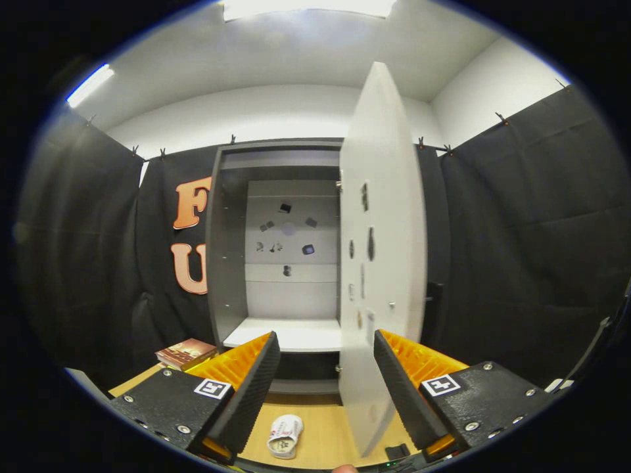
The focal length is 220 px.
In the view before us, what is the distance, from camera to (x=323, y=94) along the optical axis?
146.0 cm

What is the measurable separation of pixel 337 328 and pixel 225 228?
50.0 cm

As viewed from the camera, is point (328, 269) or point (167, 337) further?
point (167, 337)

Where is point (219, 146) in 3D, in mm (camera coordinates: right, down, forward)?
(-574, -619, 1089)

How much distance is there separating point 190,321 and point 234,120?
1612 mm

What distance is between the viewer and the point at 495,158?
0.726 metres

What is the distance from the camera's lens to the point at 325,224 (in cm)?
81.1

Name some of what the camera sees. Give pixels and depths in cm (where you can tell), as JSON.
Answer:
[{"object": "wooden floor", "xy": [328, 427]}, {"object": "book", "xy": [186, 353], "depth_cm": 63.0}, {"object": "small white shoe", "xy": [284, 435]}, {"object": "grey shoe cabinet", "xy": [289, 263], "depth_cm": 78.7}]

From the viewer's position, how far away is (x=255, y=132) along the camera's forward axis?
4.434 feet

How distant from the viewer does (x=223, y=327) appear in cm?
51.2

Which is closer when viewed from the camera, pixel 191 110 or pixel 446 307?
pixel 446 307

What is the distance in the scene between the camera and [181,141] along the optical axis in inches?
51.13

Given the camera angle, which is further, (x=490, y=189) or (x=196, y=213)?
(x=196, y=213)

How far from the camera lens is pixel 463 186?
96.7cm

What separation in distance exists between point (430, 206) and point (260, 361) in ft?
3.823

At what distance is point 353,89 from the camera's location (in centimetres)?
149.4

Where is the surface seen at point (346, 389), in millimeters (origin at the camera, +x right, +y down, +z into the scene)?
(70, 429, 393)

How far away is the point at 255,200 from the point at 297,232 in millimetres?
228
